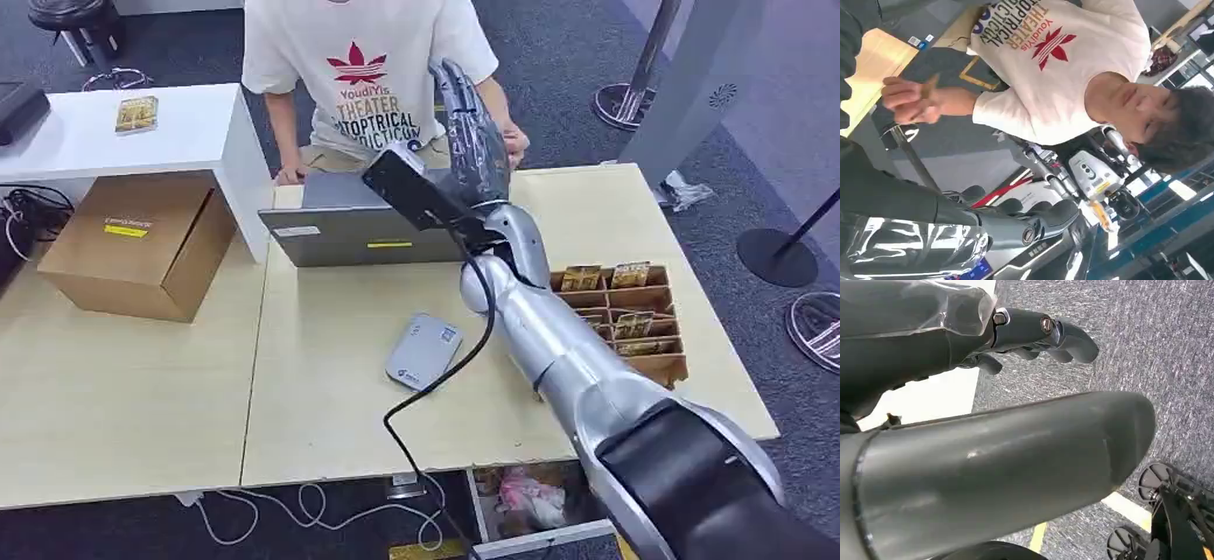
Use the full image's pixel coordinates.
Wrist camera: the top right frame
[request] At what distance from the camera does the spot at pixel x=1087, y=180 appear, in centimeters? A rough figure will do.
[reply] The spot at pixel x=1087, y=180 sits about 188 cm away.
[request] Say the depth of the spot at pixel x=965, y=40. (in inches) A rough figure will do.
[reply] That's 35 in.
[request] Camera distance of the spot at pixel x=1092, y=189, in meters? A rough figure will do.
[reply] The spot at pixel x=1092, y=189 sits about 1.86 m away.
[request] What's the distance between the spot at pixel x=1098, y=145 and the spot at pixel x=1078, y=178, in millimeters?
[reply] They're about 301 mm apart.
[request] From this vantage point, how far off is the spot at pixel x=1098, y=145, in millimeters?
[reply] I'd say 1976 mm.
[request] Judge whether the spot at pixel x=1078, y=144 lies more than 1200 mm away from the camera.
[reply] yes
